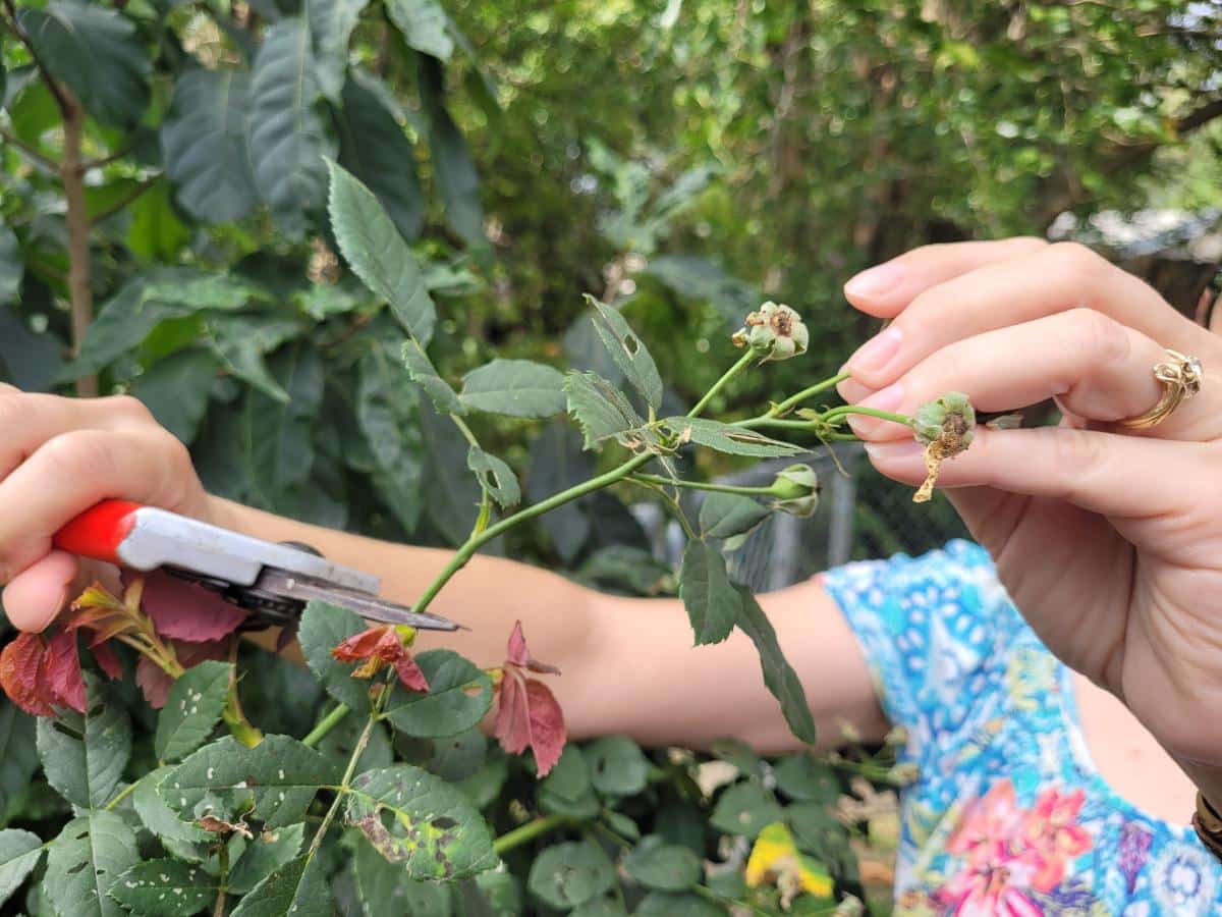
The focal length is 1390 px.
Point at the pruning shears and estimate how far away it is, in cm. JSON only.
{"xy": [232, 562], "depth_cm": 34.5}
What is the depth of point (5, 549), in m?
0.35
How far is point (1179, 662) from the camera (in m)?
0.39
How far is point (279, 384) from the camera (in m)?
0.52
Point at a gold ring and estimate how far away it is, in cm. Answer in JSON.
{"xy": [1173, 390], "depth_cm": 35.2}
